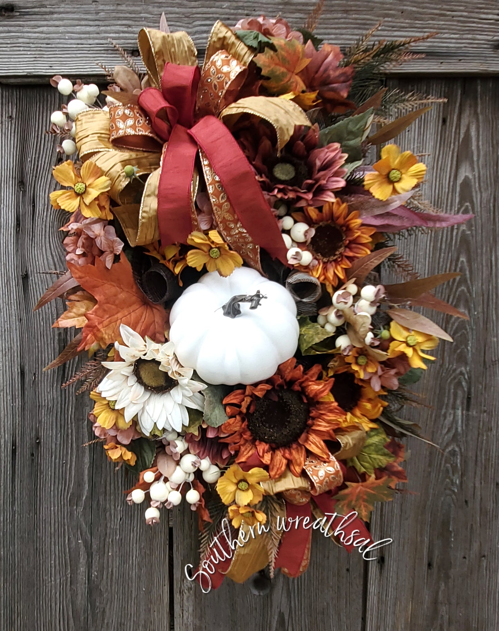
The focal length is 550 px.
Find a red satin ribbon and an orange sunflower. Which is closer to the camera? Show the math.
Red satin ribbon: at (218, 154), depth ≈ 74.6 cm
Orange sunflower: at (283, 419), depth ≈ 84.4 cm
Comparison: 74.6 < 84.4
Answer: red satin ribbon
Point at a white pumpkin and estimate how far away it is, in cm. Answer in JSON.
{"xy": [233, 334], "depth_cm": 78.6}
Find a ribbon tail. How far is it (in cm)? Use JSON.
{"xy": [239, 184], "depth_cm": 74.4}
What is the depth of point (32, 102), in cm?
98.7
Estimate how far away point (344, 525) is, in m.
0.87
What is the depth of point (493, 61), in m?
0.95
